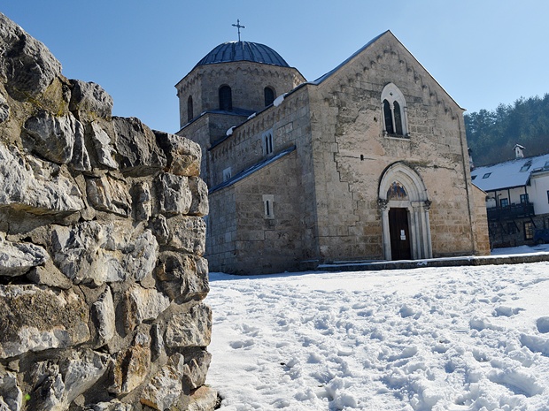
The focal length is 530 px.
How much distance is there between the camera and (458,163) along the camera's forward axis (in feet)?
62.8

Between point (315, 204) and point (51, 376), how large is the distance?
13.3 meters

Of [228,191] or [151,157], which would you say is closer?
[151,157]

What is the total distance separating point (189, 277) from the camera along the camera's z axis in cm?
383

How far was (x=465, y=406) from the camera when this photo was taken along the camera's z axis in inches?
153

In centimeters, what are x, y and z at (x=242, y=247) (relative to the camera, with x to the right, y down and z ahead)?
(-95, 122, 1555)

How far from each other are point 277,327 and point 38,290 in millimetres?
3976

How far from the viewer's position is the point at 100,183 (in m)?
3.16

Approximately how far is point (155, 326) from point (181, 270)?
18.1 inches

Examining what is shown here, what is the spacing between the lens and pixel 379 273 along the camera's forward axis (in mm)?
11571

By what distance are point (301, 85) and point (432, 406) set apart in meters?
13.4

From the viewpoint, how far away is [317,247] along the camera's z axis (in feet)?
51.1

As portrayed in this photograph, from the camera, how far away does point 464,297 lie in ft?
22.7

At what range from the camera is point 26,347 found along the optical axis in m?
2.52

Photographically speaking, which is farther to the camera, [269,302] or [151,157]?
[269,302]

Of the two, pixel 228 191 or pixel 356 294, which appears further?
pixel 228 191

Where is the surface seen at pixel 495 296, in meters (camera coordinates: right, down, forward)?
(2.76, 1.14, 6.64)

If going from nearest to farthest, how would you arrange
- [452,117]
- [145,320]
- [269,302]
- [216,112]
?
[145,320]
[269,302]
[452,117]
[216,112]

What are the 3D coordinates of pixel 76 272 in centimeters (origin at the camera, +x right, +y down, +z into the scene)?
(-108, 37, 288)

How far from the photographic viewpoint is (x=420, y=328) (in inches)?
225

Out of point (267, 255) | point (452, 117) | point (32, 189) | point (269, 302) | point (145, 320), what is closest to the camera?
point (32, 189)

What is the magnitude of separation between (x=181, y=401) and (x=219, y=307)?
13.1 ft

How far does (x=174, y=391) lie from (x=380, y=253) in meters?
13.6
